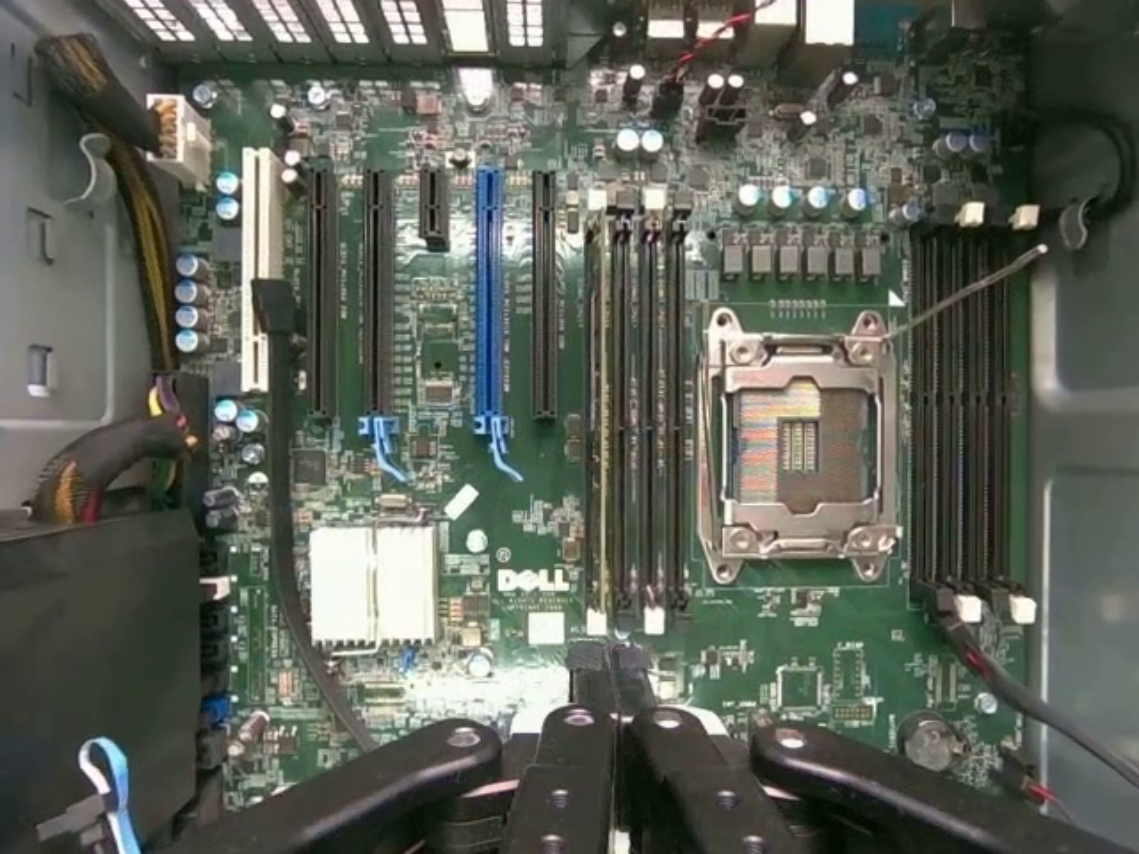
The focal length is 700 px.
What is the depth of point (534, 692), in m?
0.262
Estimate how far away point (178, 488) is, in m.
0.235
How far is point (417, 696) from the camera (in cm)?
26.1
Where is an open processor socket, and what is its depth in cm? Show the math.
Position in the image: (794, 442)
Edge pixels: (796, 336), (799, 560)
Size in pixels = sqrt((799 - 796)^2 + (560 - 336)^2) = 224 px
Physical size ≈ 8.4 cm
Depth = focal length * physical size / size in pixels = 700 * 8.4 / 224 = 26.2 cm
